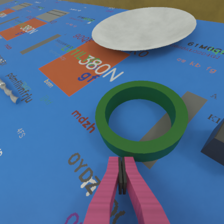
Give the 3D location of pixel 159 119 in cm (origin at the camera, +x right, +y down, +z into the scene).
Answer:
(5.9, 0.9, 16.4)

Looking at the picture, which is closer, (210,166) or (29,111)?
(210,166)

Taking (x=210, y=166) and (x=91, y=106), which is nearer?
(x=210, y=166)

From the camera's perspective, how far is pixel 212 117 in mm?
155

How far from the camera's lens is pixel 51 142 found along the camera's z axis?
166mm

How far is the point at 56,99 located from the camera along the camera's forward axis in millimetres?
215

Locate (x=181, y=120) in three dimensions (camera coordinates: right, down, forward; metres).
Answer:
(0.068, 0.008, 0.131)

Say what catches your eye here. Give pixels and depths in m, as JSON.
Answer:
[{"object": "plate", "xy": [144, 28], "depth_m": 0.316}]

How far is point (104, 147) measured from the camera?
15.2 centimetres

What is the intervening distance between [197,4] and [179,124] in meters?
0.547

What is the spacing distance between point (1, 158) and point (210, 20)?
664 millimetres

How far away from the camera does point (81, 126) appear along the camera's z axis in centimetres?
17.4

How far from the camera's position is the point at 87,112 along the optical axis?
0.615 ft

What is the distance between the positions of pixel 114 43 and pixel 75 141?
234 millimetres

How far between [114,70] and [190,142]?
0.163m

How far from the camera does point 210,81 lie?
189 mm

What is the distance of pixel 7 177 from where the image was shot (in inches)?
5.82
